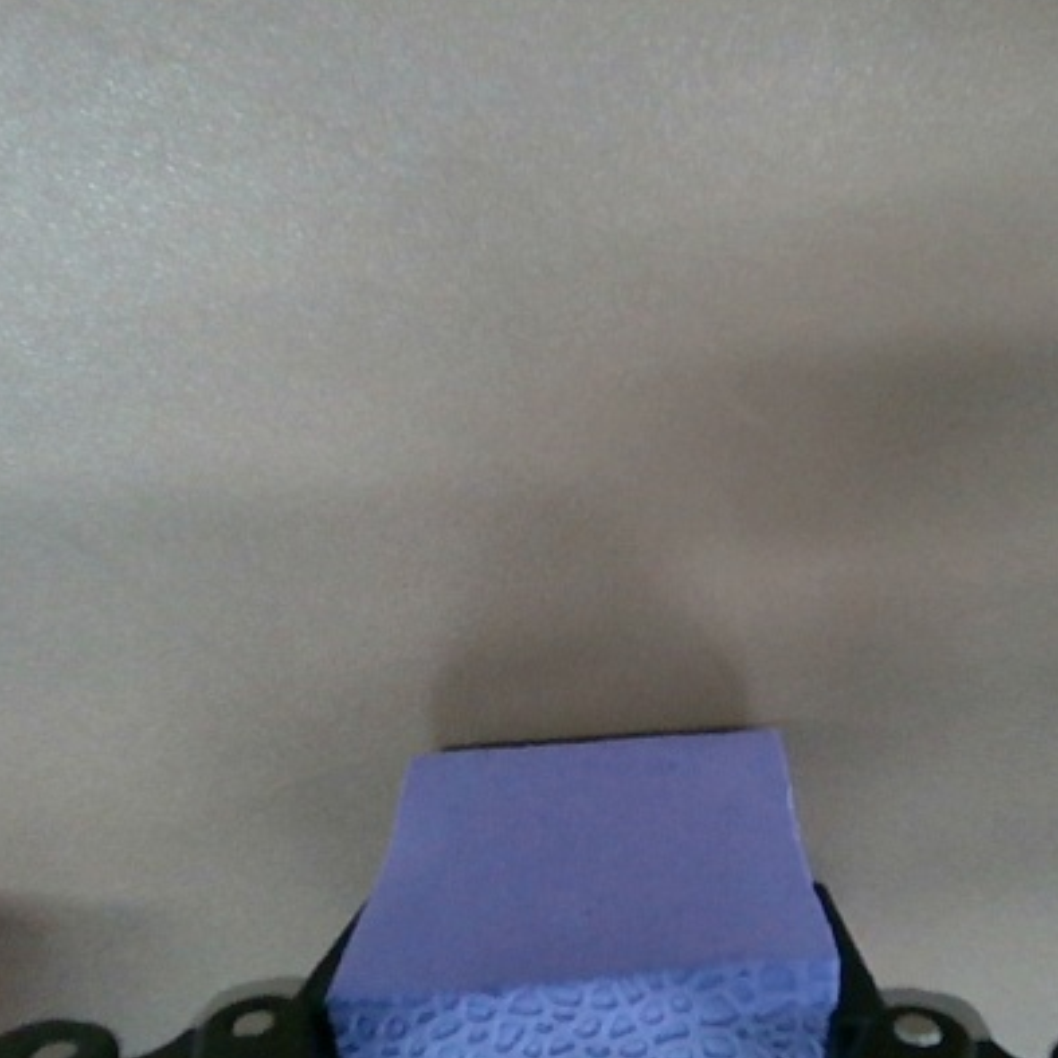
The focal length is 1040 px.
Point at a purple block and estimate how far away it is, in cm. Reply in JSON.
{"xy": [586, 989], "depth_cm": 11.6}
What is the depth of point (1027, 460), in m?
0.16
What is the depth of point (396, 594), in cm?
16.4
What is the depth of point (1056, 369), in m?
0.16
